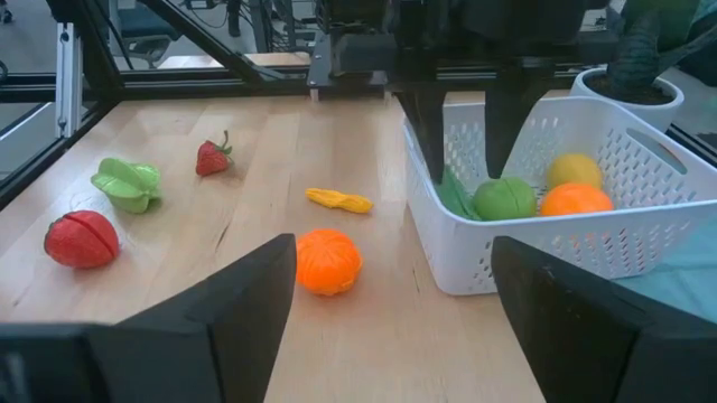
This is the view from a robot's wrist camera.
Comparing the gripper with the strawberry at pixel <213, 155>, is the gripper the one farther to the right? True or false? True.
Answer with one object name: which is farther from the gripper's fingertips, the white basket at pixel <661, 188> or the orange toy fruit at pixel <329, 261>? The white basket.
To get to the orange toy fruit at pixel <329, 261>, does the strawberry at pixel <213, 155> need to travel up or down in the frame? Down.
